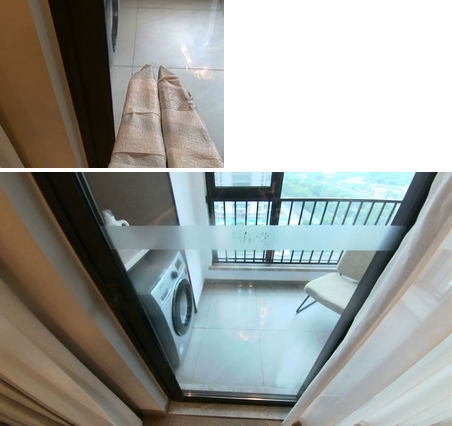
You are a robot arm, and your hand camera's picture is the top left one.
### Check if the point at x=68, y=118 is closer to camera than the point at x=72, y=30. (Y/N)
N

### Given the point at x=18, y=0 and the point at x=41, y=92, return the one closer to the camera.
the point at x=18, y=0

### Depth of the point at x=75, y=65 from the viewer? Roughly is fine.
753 millimeters

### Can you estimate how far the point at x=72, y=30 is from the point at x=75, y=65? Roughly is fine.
105 millimeters

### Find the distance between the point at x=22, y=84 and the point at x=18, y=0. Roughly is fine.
218 millimeters

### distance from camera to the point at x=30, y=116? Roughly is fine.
780 millimeters

